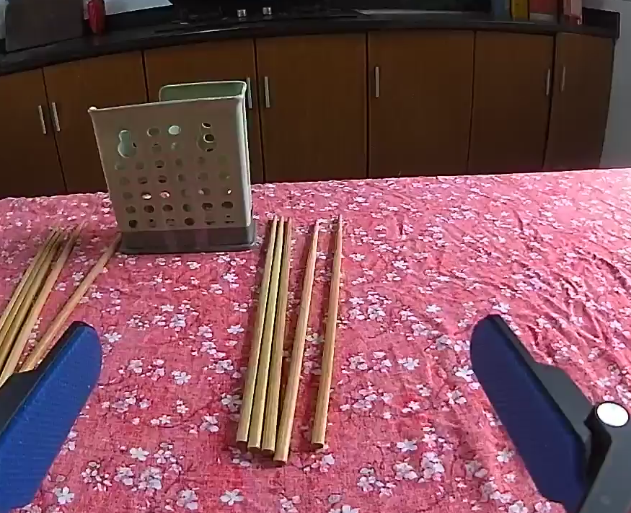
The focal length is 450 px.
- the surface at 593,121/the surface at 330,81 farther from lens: surface at 593,121
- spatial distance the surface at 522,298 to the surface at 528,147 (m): 1.58
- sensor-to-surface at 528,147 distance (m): 1.65
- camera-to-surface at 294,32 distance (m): 1.31
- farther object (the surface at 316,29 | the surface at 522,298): surface at 316,29
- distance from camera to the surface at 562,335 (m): 0.29
